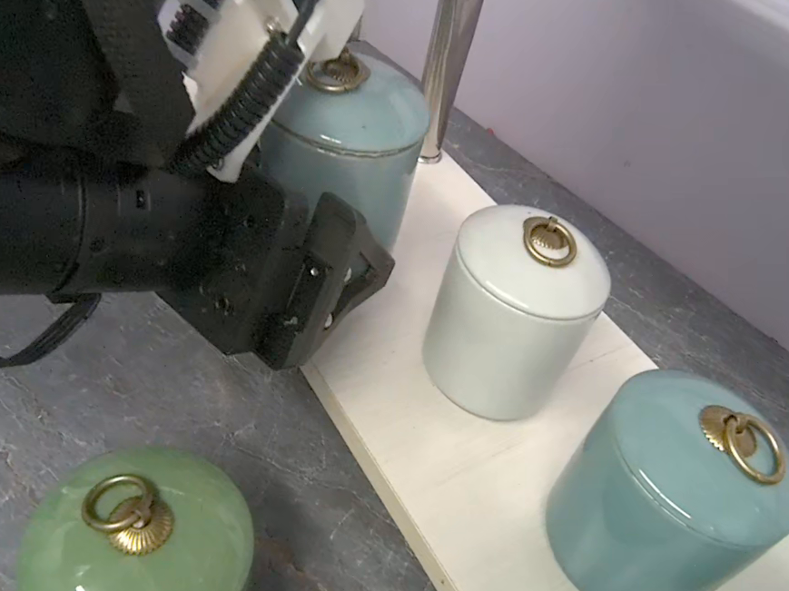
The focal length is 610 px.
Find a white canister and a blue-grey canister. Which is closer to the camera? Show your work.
White canister: at (521, 299), depth: about 26.7 cm
Blue-grey canister: at (679, 488), depth: about 21.6 cm
Depths: 21.6 < 26.7
Answer: blue-grey canister
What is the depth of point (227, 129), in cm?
18.4
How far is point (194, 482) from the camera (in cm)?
23.1
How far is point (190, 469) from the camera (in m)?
0.234
